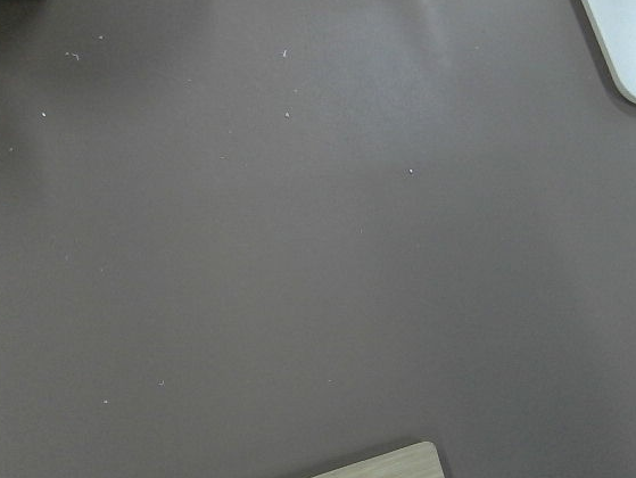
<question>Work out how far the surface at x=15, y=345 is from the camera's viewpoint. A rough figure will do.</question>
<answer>Approx. 34 cm.</answer>
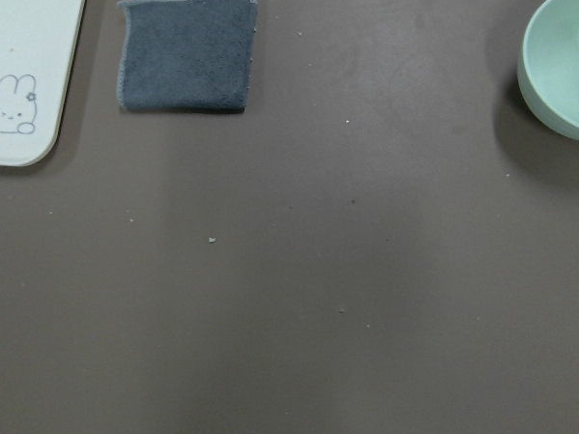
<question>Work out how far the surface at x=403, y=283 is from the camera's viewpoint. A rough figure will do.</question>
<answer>Approx. 37 cm.</answer>
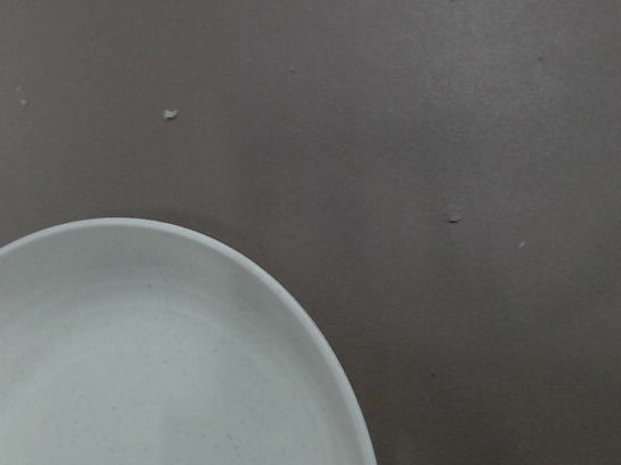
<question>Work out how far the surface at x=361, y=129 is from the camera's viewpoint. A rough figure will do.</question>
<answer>Approx. 21 cm.</answer>
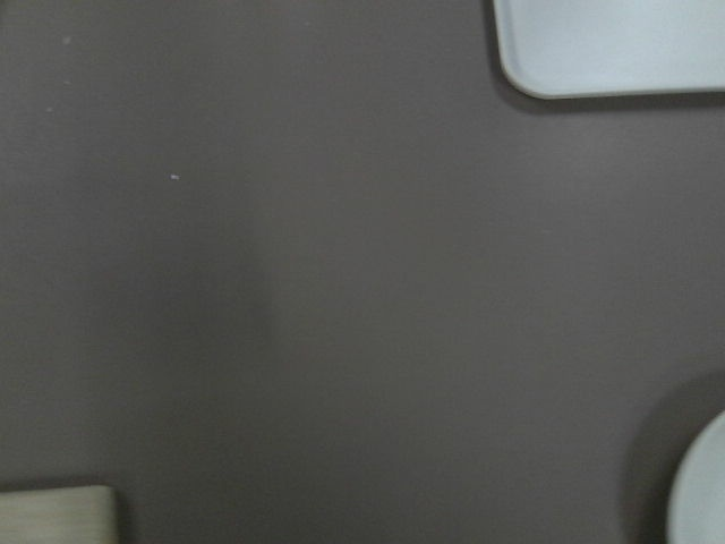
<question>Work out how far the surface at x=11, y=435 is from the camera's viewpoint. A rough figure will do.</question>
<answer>Approx. 34 cm.</answer>
